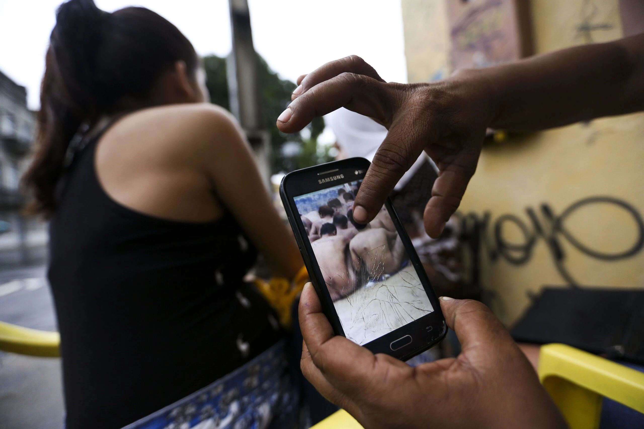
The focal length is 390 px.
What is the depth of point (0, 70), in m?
0.283
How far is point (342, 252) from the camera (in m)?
0.217
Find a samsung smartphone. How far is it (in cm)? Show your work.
Position in the image: (360, 264)
Opposite edges: (305, 169), (418, 352)
Size in the image = sqrt((418 - 305)**2 + (352 - 169)**2) = 215 px
Physical size ~ 12.3 cm
Depth = focal length * physical size / size in the image = 390 * 12.3 / 215 = 22.3 cm
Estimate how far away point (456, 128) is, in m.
0.251
